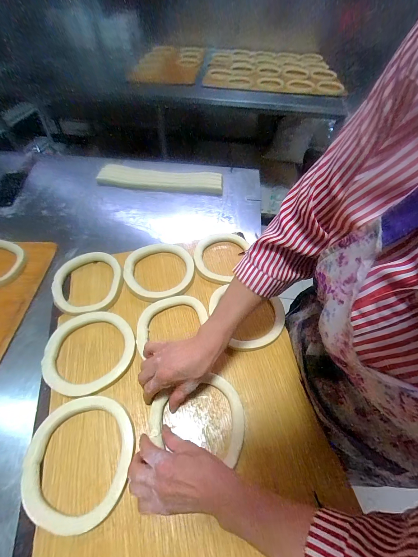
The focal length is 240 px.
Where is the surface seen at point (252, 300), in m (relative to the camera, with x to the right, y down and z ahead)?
(0.064, 0.032, 0.355)

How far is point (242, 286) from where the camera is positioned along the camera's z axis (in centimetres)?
35.6

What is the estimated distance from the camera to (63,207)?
29.34 inches

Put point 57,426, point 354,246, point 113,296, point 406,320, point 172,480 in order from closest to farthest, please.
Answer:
point 406,320 → point 354,246 → point 172,480 → point 57,426 → point 113,296

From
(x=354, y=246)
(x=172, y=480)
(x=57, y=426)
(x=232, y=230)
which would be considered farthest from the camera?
(x=232, y=230)

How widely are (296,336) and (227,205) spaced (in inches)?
18.34

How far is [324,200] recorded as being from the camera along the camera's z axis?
27.8 centimetres

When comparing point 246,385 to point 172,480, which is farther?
point 246,385

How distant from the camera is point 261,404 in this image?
0.41 metres

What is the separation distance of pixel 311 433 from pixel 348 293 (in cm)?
28.8

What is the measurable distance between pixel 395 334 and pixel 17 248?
2.528 feet

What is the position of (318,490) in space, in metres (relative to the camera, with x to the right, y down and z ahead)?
(0.149, 0.288, 0.330)

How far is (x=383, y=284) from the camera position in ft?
0.66

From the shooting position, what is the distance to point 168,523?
12.85 inches

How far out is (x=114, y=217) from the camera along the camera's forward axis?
727mm

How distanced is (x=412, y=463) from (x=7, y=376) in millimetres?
634

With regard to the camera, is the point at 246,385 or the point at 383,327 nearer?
the point at 383,327

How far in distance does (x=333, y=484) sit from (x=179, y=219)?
0.68 meters

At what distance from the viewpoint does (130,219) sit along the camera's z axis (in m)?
0.73

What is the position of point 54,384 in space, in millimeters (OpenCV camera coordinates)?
(-262, 179, 413)

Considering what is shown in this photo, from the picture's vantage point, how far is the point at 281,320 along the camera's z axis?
48.1 cm

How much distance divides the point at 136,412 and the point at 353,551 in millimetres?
310

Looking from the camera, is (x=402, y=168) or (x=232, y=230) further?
(x=232, y=230)
